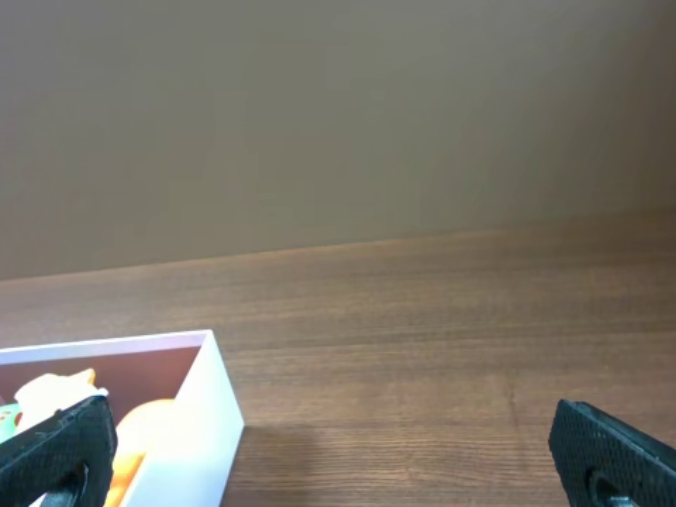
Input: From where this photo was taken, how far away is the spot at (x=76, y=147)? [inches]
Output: 24.3 in.
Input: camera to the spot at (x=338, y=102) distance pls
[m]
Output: 0.560 m.
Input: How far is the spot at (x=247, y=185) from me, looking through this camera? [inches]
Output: 24.4 in.
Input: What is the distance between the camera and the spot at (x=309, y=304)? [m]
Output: 0.511 m.
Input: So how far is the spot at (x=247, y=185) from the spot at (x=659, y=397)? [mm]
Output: 503 mm.
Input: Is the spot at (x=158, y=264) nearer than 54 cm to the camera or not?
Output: No.
